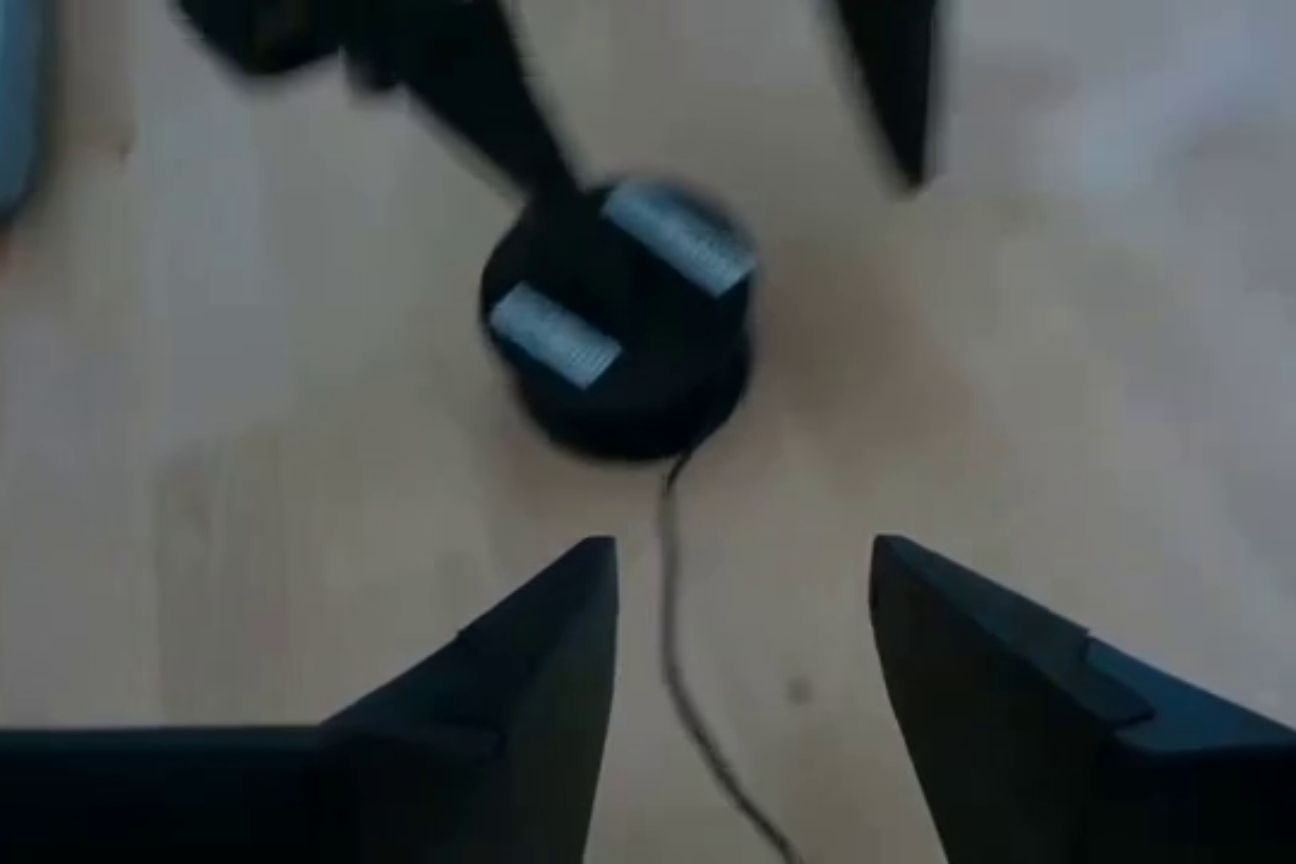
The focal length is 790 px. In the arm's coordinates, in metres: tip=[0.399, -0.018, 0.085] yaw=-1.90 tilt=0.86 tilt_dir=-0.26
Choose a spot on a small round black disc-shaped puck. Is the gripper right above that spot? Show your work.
Small round black disc-shaped puck: at (620, 274)
Where the gripper would land: (747, 687)
Error right in the picture ~ -0.026 m
Error up in the picture ~ 0.080 m
Picture right, in the arm's axes = (cos(yaw), sin(yaw)) = (cos(-1.90), sin(-1.90)) = (-0.323, -0.946)
Picture up, in the arm's axes = (-sin(yaw), cos(yaw)) = (0.946, -0.323)
Move = error right * picture right + error up * picture up = -0.026 * (-0.323, -0.946) + 0.080 * (0.946, -0.323) = (0.084, -0.001) m
Goal = tip + move = (0.399, -0.018) + (0.084, -0.001) = (0.483, -0.019) m
Distance to move = sqrt(0.084**2 + (-0.001)**2) = 0.084 m
Lined up (within 0.02 m)? 0.084 >= 0.02, so no
